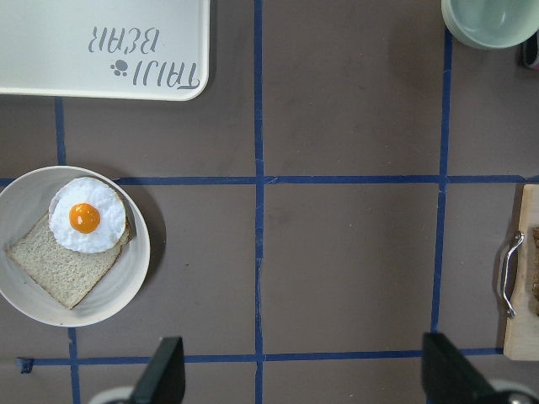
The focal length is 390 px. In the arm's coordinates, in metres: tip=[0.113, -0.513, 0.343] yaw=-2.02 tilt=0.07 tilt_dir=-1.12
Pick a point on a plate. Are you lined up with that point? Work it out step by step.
Plate: at (25, 199)
Going straight down, the gripper lands at: (270, 231)
Gap right in the picture ≈ -0.297 m
Gap up in the picture ≈ 0.049 m
Picture right, in the arm's axes = (cos(yaw), sin(yaw)) = (cos(-2.02), sin(-2.02)) = (-0.434, -0.901)
Picture up, in the arm's axes = (-sin(yaw), cos(yaw)) = (0.901, -0.434)
Move = gap right * picture right + gap up * picture up = -0.297 * (-0.434, -0.901) + 0.049 * (0.901, -0.434) = (0.173, 0.246) m
Target = tip + move = (0.113, -0.513) + (0.173, 0.246) = (0.286, -0.267) m
Distance to move = sqrt(0.173^2 + 0.246^2) = 0.301 m
Lined up (within 0.02 m)? 0.301 >= 0.02, so no
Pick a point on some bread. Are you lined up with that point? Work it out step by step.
Bread: at (66, 273)
Going straight down, the gripper lands at: (270, 231)
Gap right in the picture ≈ -0.253 m
Gap up in the picture ≈ -0.043 m
Picture right, in the arm's axes = (cos(yaw), sin(yaw)) = (cos(-2.02), sin(-2.02)) = (-0.434, -0.901)
Picture up, in the arm's axes = (-sin(yaw), cos(yaw)) = (0.901, -0.434)
Move = gap right * picture right + gap up * picture up = -0.253 * (-0.434, -0.901) + (-0.043) * (0.901, -0.434) = (0.071, 0.247) m
Target = tip + move = (0.113, -0.513) + (0.071, 0.247) = (0.184, -0.266) m
Distance to move = sqrt(0.071^2 + 0.247^2) = 0.257 m
Lined up (within 0.02 m)? 0.257 >= 0.02, so no
